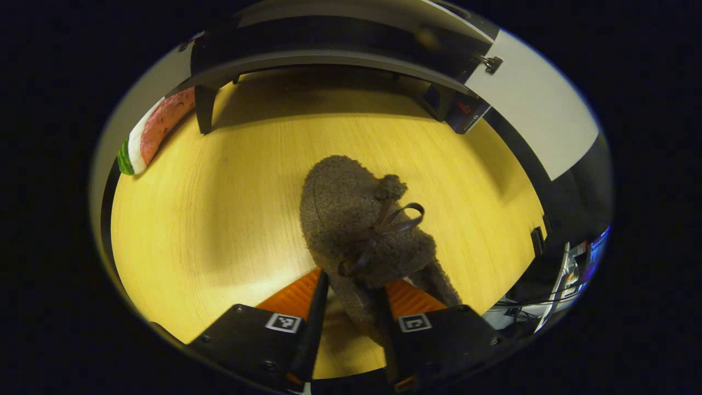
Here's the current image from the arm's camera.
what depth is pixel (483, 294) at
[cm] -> 16.2 cm
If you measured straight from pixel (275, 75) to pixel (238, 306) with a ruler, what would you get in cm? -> 52.4 cm
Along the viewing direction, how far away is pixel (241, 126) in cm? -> 21.7 cm
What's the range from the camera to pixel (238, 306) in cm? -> 6.3 cm
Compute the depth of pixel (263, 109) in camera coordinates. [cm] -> 24.2 cm
